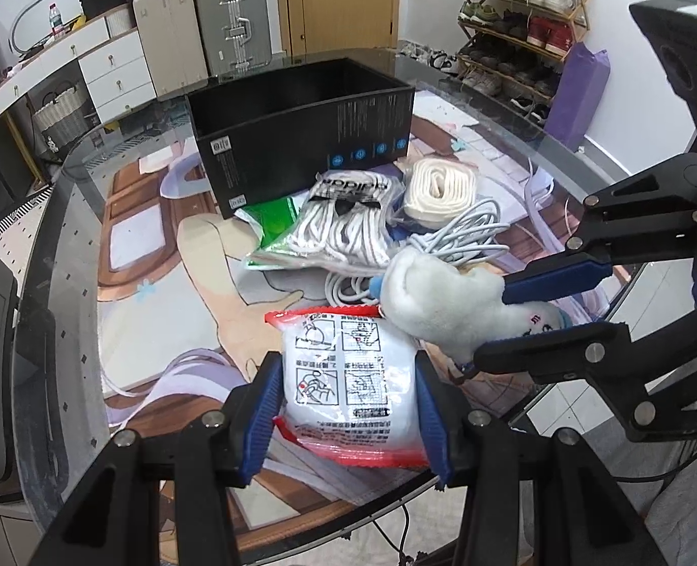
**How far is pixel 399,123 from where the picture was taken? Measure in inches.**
9.3 in.

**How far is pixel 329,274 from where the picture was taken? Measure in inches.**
7.6 in.

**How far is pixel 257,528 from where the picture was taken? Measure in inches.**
4.4 in.

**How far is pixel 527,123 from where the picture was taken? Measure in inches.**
14.0 in.

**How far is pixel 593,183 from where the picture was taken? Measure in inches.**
11.0 in.

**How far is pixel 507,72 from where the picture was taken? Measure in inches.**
43.9 in.

